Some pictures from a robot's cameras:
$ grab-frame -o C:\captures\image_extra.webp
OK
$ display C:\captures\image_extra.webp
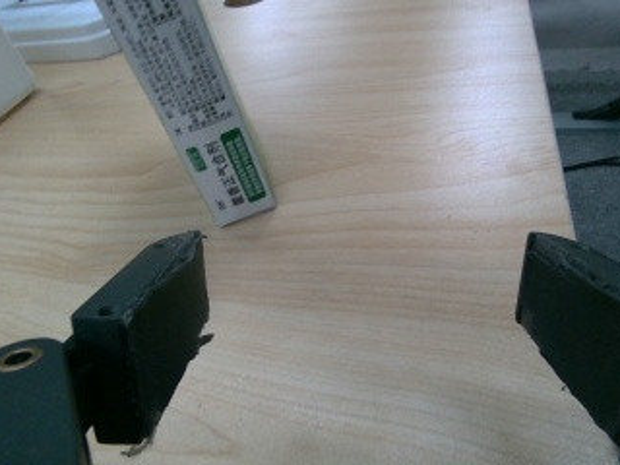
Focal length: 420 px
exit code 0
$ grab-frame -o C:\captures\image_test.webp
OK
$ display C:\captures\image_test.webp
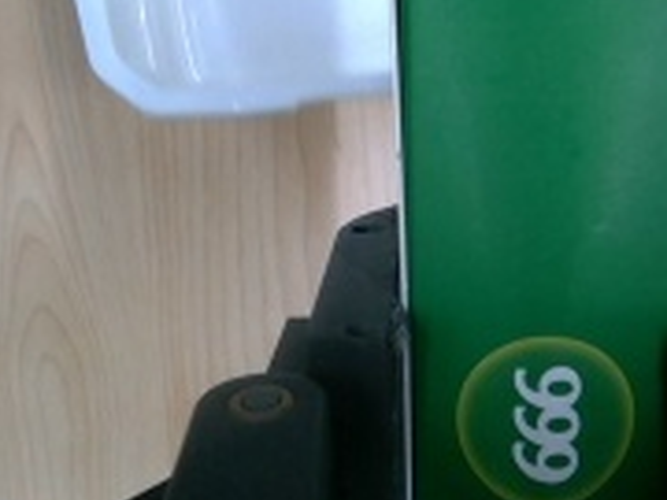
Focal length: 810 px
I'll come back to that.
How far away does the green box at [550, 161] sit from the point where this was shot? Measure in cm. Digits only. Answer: 7.5
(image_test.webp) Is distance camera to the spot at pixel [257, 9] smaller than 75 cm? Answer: yes
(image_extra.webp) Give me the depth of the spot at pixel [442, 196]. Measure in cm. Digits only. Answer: 17.7
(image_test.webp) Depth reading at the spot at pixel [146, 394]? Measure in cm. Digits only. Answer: 36.3
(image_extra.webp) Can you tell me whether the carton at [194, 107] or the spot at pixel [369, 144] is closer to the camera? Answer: carton at [194, 107]
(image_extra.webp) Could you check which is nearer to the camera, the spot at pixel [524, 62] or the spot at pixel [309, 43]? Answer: spot at pixel [524, 62]
